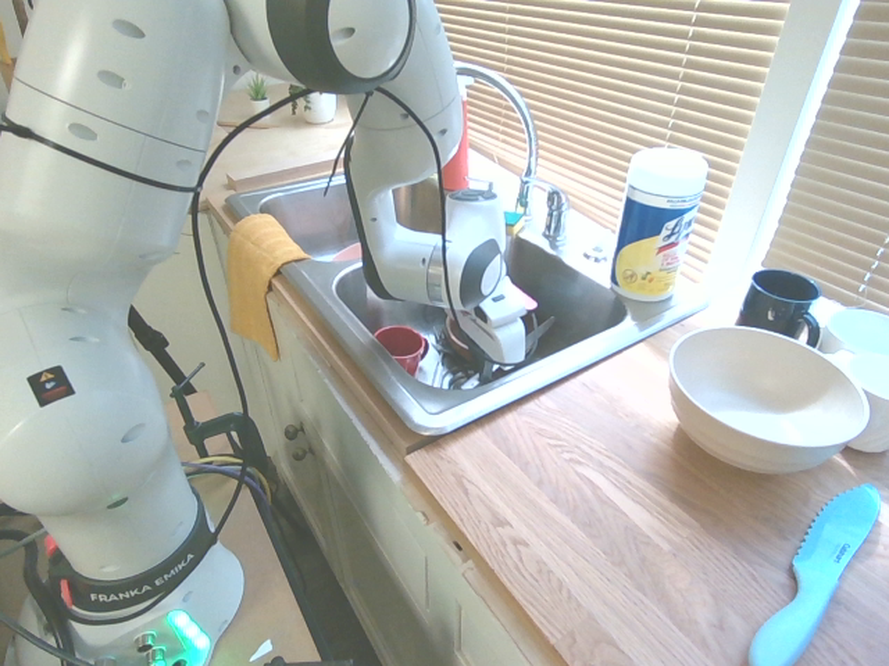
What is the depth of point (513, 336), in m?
0.800
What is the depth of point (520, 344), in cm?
81.1
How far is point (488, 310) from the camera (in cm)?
78.7
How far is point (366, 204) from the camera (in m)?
0.662
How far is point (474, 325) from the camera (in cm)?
87.0
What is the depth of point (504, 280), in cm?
81.2
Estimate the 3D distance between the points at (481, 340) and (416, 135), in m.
0.406
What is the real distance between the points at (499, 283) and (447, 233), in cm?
13.1
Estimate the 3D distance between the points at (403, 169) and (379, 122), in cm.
5.8
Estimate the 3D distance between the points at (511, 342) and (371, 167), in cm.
34.2
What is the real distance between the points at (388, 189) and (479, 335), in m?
0.283
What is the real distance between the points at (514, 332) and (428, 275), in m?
0.174
